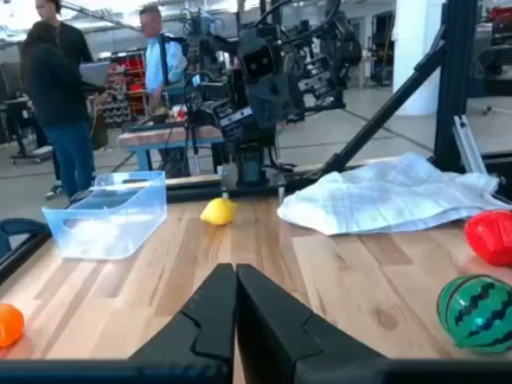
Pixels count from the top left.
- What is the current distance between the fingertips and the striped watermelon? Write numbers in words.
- Eleven inches.
